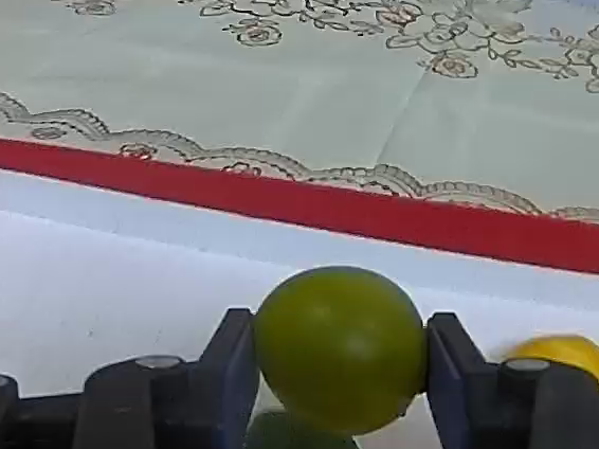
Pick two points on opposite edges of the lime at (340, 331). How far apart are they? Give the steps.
Real span ~ 3.0 cm
Edges: (340, 267), (340, 433)
Apparent span = 433 - 267 = 166 px
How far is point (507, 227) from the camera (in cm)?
26.9
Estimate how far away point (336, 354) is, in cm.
12.7
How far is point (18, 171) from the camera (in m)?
0.31
